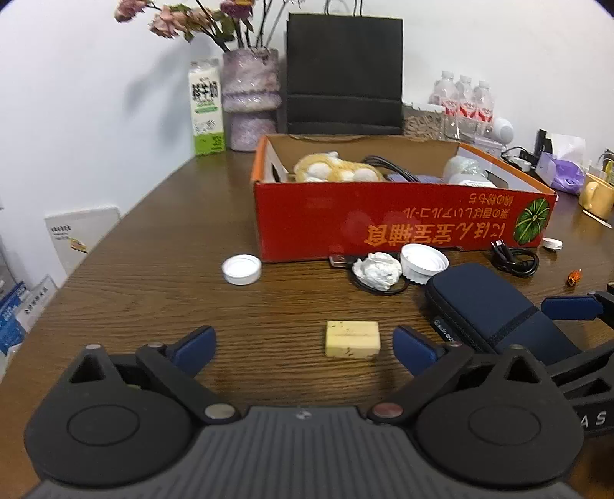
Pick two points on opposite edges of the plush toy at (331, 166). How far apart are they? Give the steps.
Real size ≈ 9.3 cm
Edge pixels: (293, 167), (373, 166)
Apparent size = √((373 - 293)² + (167 - 166)²) = 80 px
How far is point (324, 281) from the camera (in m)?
0.223
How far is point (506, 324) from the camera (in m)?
0.139
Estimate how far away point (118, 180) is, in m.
0.742
